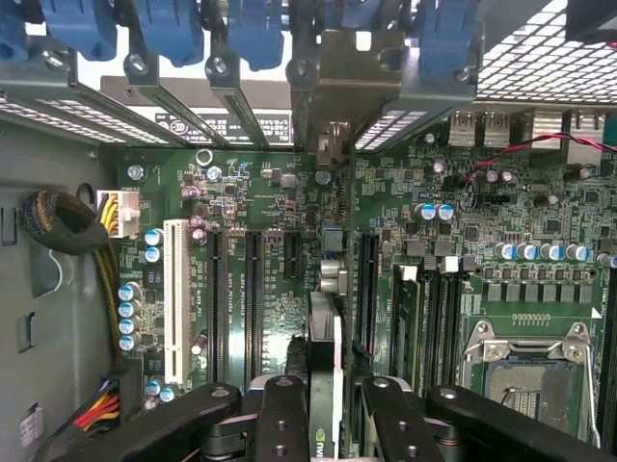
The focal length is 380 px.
Looking through the camera, the processor socket located at (525, 371) is about twenty-two centimetres away.
Looking at the point at (388, 101) and the point at (100, 146), the one further back is the point at (100, 146).
A straight line from the processor socket located at (525, 371) to the green motherboard located at (280, 241) would be sixteen centimetres long.
